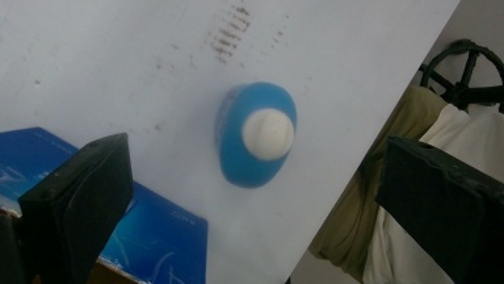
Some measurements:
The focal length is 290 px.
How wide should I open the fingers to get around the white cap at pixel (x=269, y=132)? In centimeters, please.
3.1cm.
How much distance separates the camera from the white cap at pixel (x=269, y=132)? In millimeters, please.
174mm.
